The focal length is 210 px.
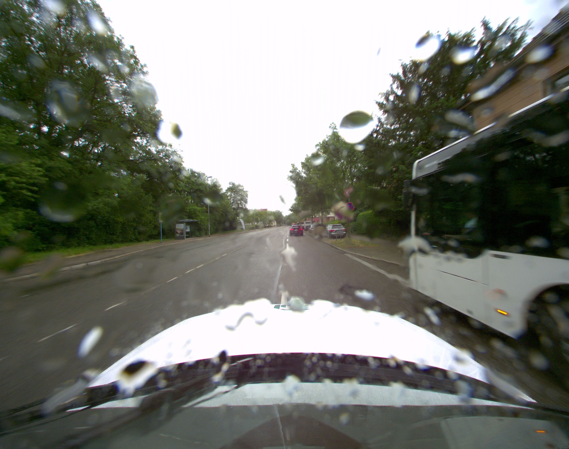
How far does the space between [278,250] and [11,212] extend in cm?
1429

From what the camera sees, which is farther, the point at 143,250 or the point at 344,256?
the point at 143,250

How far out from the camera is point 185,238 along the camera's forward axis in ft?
104

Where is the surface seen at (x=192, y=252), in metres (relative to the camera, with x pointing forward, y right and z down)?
(13.47, -6.04, 1.82)

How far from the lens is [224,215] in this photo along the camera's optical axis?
4661cm

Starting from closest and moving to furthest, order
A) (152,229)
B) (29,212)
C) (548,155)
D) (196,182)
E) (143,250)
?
(548,155) < (29,212) < (143,250) < (152,229) < (196,182)

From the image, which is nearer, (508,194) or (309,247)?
(508,194)

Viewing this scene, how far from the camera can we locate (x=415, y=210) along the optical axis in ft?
13.5

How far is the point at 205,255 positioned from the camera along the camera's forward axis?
11.1 metres

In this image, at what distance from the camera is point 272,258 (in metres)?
9.75

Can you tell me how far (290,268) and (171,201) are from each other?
121ft

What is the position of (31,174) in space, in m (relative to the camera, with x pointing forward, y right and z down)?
(11.56, -13.96, -2.63)

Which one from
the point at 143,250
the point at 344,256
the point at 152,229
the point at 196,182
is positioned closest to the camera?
the point at 344,256

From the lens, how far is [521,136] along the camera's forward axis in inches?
91.9

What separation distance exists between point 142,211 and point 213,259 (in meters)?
20.9

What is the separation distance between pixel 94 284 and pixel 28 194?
10156 mm

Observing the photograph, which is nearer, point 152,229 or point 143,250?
point 143,250

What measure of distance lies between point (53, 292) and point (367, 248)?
1260 centimetres

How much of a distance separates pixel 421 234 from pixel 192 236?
36289mm

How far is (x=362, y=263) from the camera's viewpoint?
27.2 ft

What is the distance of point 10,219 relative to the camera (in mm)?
10067

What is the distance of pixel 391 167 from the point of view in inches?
393

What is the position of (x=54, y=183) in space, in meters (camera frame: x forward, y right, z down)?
(14.80, -16.29, -2.72)
